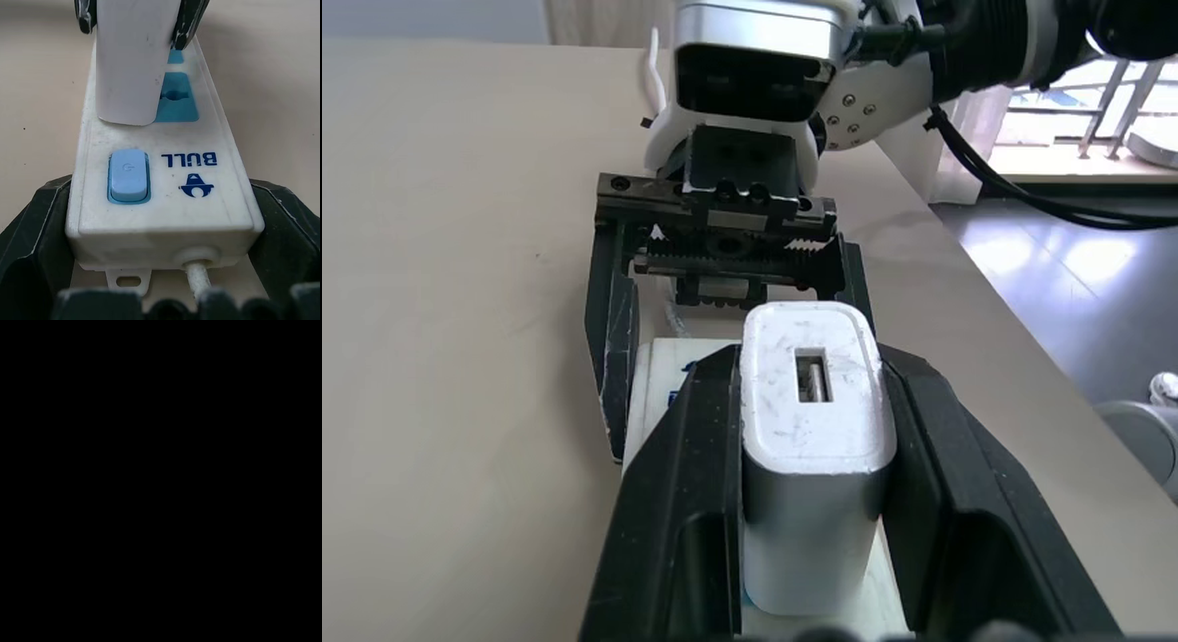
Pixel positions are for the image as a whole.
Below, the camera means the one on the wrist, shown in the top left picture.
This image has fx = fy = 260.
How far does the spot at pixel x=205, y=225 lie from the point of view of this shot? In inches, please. Roughly 2.9 in.
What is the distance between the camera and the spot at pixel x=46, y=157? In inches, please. About 5.0 in from the camera.
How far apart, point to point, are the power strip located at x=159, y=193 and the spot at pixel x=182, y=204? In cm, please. About 0.7 cm, straight-line.
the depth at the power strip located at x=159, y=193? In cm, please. 7.9 cm or so.
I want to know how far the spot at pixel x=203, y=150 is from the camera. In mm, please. 92 mm or so.
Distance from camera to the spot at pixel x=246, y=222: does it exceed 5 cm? Yes.
